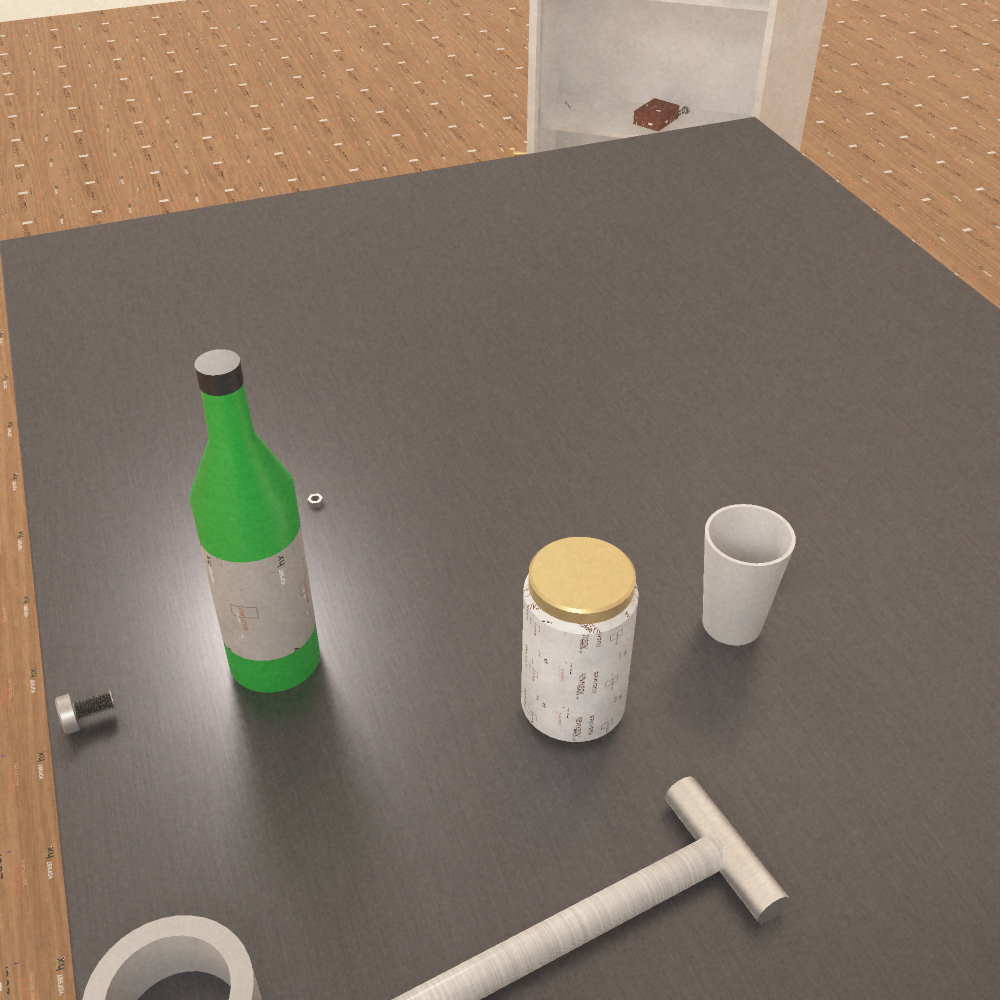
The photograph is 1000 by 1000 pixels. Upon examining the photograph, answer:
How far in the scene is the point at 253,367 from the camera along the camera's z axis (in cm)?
128.5

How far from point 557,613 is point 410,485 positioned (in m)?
0.36

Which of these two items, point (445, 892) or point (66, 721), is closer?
point (445, 892)

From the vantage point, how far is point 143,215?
3418mm

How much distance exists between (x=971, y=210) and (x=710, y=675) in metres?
2.96

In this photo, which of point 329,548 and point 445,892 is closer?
point 445,892

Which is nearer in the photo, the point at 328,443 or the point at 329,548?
the point at 329,548

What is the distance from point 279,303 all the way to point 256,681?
590 millimetres

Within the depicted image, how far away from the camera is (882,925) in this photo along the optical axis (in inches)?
31.34

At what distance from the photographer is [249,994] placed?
710mm

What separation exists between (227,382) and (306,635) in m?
0.25

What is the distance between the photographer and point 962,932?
792mm

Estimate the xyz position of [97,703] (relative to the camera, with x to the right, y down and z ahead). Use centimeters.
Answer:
(-31.7, 16.1, 91.2)

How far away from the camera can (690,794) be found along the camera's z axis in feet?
2.77

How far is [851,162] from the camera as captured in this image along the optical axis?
3.69 meters

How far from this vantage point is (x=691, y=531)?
3.574ft

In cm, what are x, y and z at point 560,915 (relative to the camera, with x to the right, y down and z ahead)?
(4.1, 27.9, 77.6)
